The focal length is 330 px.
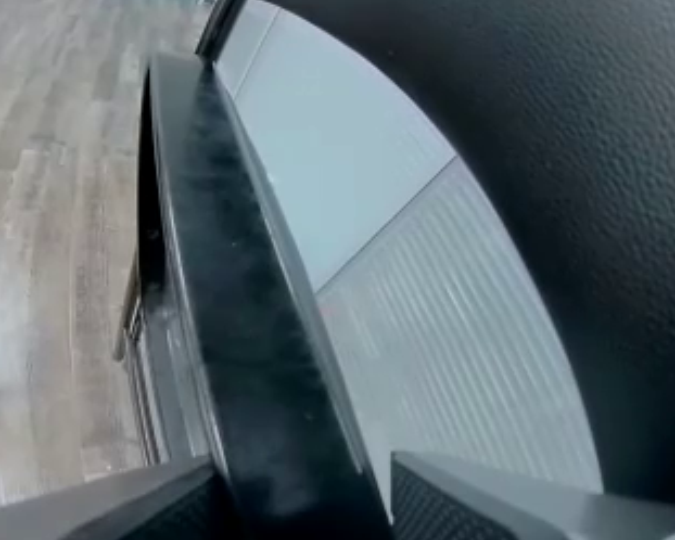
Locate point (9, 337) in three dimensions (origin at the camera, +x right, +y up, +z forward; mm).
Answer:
(-721, -137, 517)

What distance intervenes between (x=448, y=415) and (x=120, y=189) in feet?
3.632

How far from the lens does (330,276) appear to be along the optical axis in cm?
88.1

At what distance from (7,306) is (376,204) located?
2.941ft

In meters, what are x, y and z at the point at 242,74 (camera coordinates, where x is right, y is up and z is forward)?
(-0.423, 0.908, 1.366)

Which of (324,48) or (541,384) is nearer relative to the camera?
(541,384)

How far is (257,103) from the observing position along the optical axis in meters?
1.253

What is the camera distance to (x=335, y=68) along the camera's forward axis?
0.860 m

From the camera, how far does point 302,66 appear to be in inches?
38.84

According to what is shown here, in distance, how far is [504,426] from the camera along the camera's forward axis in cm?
51.4

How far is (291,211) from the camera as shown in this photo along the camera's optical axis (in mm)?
1053

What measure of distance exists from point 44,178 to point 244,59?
1.022 metres

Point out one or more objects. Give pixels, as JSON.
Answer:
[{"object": "folding chair", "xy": [248, 291]}]

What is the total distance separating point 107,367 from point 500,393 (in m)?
0.822

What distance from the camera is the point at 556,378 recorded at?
0.455 meters

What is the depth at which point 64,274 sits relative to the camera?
673 mm

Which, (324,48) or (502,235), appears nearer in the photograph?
(502,235)

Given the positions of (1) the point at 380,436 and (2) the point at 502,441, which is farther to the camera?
(1) the point at 380,436
